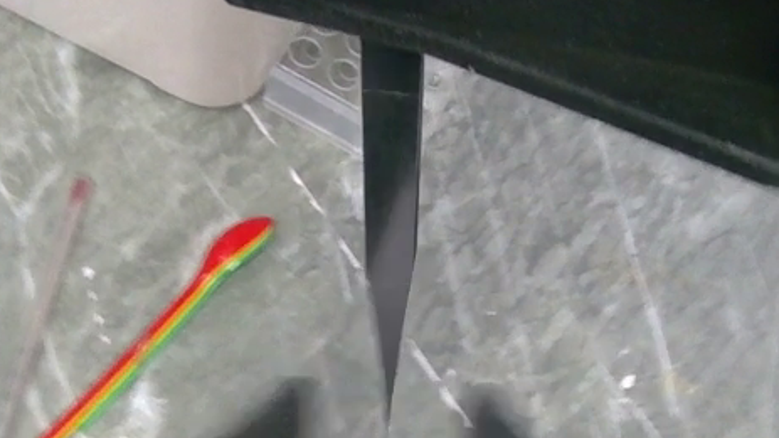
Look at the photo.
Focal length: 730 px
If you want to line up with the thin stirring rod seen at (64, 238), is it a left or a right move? left
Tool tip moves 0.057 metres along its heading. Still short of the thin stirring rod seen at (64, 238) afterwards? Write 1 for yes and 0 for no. 1
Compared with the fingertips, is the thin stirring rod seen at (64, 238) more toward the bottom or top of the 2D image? top
